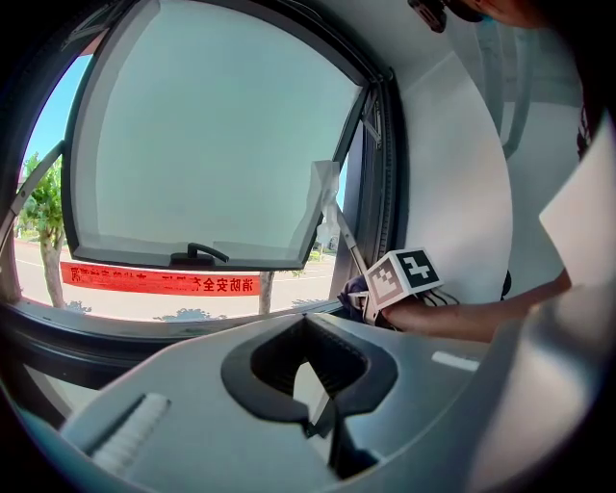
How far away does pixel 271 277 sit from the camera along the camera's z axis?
11.658 feet

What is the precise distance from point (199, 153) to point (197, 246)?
0.785 ft

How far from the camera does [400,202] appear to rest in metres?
0.329

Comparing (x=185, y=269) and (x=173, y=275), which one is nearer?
(x=185, y=269)

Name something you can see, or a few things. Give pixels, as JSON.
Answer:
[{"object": "red banner", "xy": [153, 282]}]

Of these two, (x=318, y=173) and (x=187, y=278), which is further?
(x=187, y=278)

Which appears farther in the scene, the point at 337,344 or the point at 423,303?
the point at 423,303

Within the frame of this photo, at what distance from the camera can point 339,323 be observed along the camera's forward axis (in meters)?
0.089

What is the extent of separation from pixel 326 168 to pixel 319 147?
0.244 ft

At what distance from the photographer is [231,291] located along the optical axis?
358.3cm

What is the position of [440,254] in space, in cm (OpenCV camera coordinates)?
(30.4, 2.2, 25.8)

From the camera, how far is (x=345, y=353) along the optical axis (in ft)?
0.219

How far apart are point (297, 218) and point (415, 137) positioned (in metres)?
0.451

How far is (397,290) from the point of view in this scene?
16.4 centimetres

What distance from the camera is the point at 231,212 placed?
38.4 cm

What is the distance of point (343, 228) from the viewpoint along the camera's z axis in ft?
1.472

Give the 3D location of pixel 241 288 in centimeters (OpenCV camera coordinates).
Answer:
(-174.1, 118.3, 365.9)

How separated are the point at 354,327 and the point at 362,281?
0.849 ft
